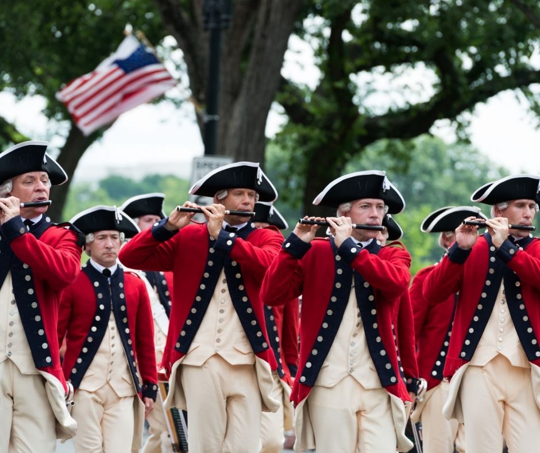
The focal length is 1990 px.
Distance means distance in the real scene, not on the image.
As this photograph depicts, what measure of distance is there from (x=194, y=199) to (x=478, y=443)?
1391 cm

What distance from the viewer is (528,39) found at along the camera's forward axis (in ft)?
113

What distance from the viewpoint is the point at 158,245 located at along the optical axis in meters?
14.2

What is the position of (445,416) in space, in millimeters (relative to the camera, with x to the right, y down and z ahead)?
(1250, 1352, 14182)

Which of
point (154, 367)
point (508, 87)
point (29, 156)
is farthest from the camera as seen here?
point (508, 87)

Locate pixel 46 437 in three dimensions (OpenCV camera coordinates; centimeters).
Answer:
(-142, 134, 1265)

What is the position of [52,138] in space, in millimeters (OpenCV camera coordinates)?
(-5415, -2196, 49589)

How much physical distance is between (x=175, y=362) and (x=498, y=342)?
89.7 inches

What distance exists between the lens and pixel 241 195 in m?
14.4

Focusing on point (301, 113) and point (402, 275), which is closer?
point (402, 275)

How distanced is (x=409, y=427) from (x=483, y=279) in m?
3.86

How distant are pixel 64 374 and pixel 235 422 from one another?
185 centimetres

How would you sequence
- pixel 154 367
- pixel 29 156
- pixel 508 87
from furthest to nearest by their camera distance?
pixel 508 87 > pixel 154 367 > pixel 29 156

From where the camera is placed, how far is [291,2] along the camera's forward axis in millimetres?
28717

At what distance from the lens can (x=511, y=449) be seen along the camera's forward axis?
13619 millimetres

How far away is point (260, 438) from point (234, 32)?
1589cm

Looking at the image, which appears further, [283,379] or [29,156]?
[283,379]

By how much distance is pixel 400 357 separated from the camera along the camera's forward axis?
14.7 metres

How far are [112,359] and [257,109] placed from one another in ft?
45.3

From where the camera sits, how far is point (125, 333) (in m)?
15.7

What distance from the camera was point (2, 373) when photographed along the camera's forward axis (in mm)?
12452

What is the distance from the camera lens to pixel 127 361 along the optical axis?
15675 mm

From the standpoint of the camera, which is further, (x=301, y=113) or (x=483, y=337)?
(x=301, y=113)
